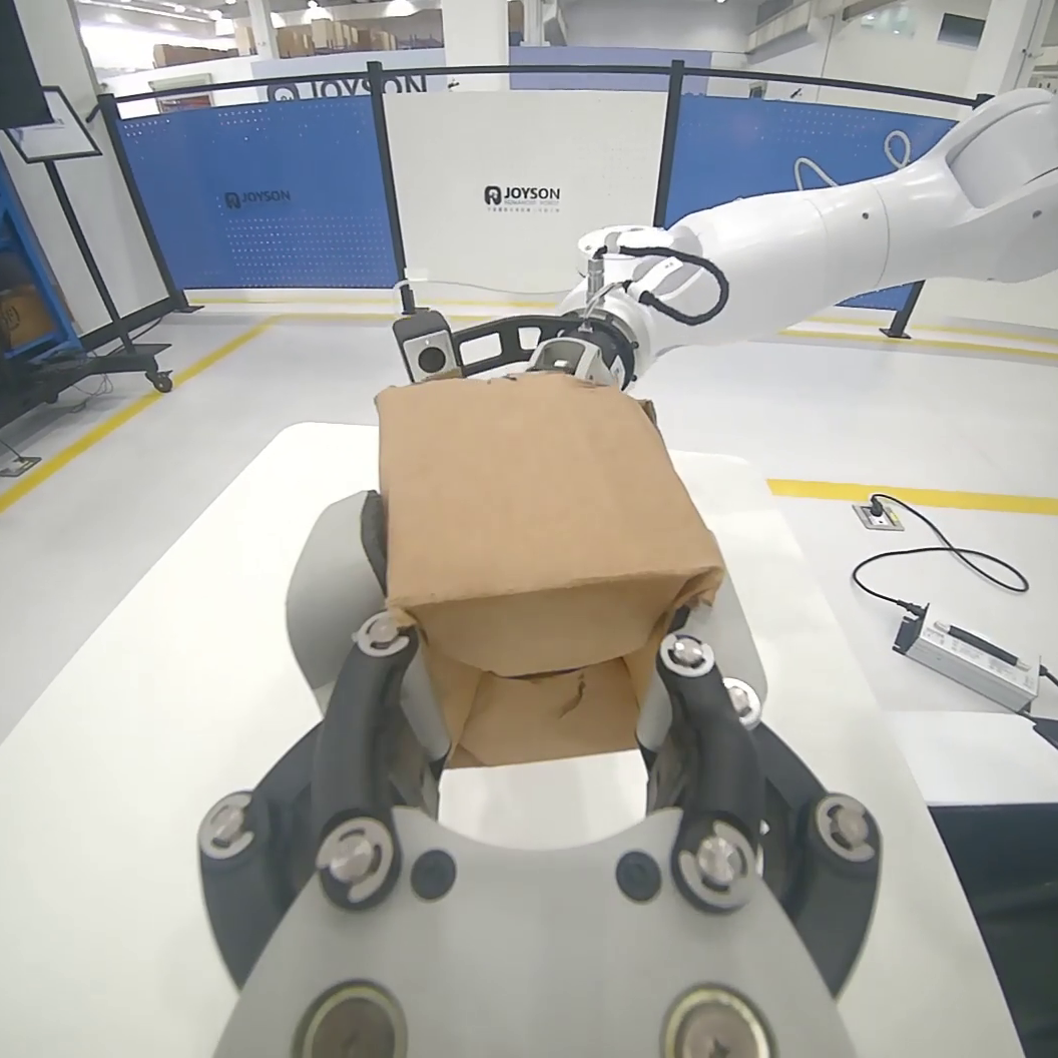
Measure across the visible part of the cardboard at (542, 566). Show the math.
Real size ≈ 6.7 cm
Edge pixels: (388, 578), (719, 554)
Size in the image = √((719 - 388)² + (578 - 554)²) = 332 px
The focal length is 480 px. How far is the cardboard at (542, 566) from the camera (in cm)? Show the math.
Depth = focal length · real size / size in the image = 480 · 6.7 / 332 = 9.7 cm
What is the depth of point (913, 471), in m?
1.716
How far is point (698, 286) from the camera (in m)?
0.290
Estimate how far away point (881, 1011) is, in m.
0.206
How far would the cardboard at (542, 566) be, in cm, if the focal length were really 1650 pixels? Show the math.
Depth = focal length · real size / size in the image = 1650 · 6.7 / 332 = 33.3 cm
